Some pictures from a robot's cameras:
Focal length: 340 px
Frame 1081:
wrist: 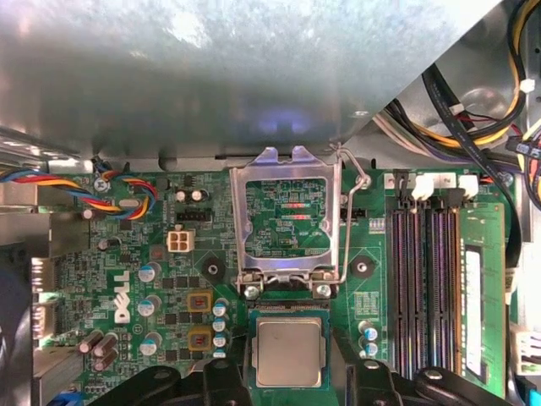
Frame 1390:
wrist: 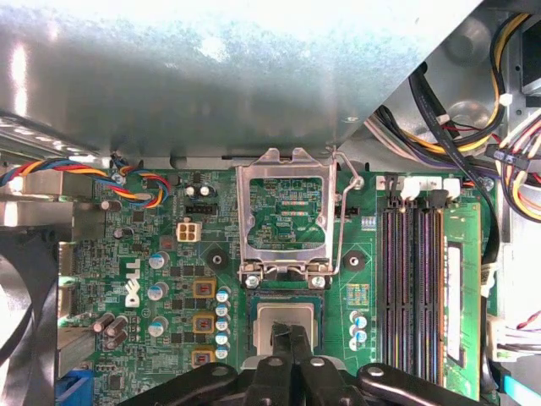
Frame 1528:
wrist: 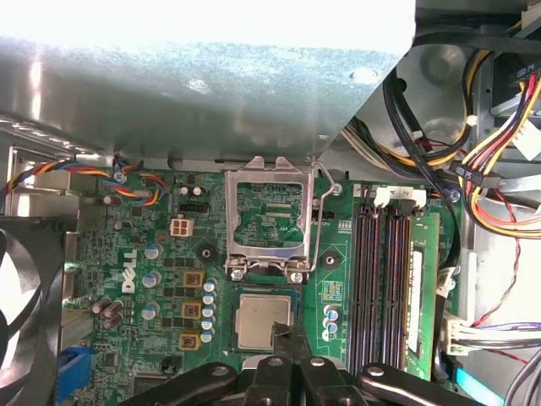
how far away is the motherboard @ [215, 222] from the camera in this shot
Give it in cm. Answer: 20.7cm.
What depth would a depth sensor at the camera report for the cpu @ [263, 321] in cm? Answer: 19.8cm.
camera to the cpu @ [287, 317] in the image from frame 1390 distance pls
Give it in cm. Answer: 17.7cm.
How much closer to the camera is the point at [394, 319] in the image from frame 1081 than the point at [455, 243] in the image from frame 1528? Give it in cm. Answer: 3.0cm.
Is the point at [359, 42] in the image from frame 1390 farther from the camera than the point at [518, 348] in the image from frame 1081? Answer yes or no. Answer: No.
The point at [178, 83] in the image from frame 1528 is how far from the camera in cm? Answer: 8.9cm.
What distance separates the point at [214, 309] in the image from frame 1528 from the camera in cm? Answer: 20.3cm.
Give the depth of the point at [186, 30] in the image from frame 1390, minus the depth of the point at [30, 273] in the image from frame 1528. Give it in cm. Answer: -8.1cm.
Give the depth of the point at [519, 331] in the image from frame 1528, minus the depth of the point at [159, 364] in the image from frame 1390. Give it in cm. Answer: -2.6cm.
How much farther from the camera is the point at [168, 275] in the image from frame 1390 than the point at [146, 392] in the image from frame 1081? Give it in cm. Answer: 9.3cm.
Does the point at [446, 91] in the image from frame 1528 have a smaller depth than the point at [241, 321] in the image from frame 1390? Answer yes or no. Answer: No.
